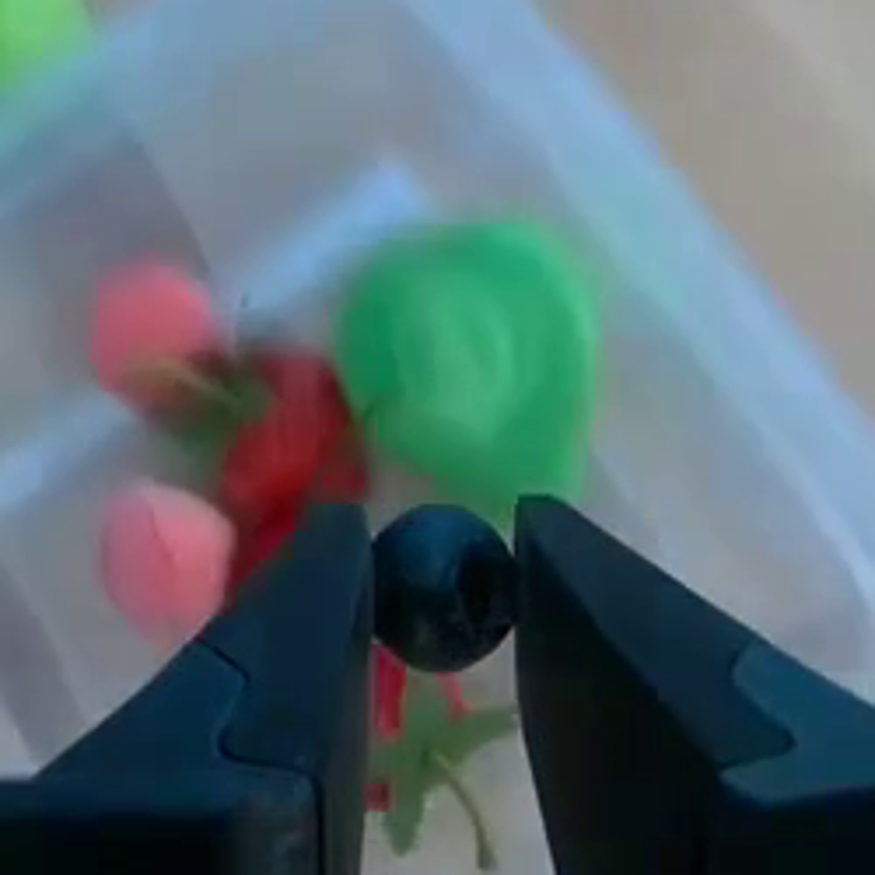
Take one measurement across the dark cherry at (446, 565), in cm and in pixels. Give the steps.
True size ~ 1.5 cm
Edge pixels: (446, 509), (446, 670)
Size in pixels = 670 - 509 = 161 px
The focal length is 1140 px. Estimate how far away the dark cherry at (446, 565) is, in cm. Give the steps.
Depth = focal length * true size / size in pixels = 1140 * 1.5 / 161 = 10.6 cm
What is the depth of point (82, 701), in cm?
24.1
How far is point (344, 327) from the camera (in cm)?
21.2
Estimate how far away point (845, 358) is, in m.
0.236
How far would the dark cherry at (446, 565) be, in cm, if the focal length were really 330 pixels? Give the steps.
Depth = focal length * true size / size in pixels = 330 * 1.5 / 161 = 3.1 cm
